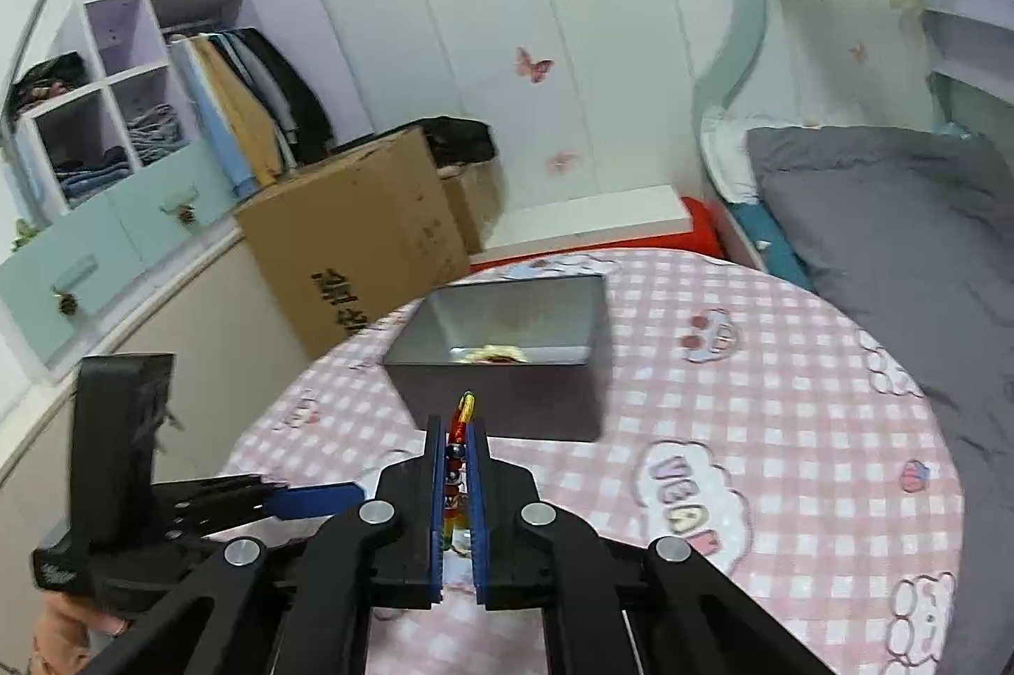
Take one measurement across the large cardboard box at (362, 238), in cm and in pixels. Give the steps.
Actual size ≈ 52.2 cm
Edges: (269, 284), (445, 199)
Size in the image = √((445 - 269)² + (284 - 199)²) = 195 px
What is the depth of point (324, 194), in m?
0.876
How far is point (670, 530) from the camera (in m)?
0.187
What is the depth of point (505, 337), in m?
0.352
